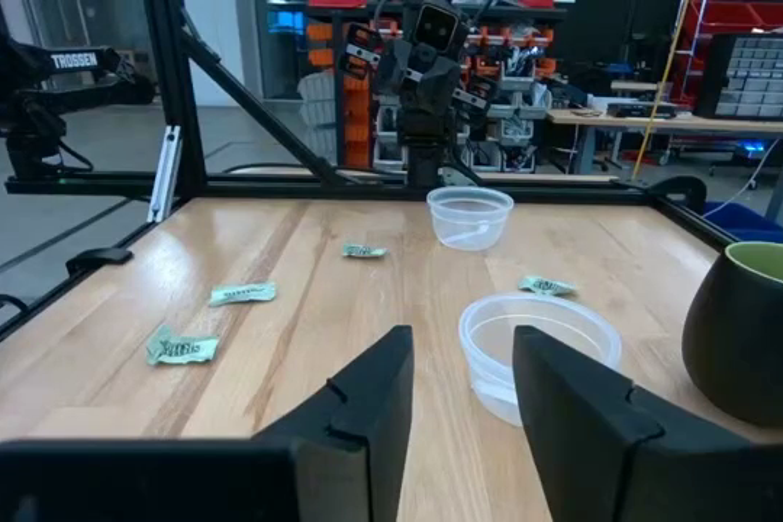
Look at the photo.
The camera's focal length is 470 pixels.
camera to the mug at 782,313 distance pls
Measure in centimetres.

27.2

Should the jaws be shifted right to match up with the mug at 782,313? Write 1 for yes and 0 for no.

1

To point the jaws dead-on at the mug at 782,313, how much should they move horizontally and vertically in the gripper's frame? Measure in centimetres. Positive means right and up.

[20.2, -6.8]

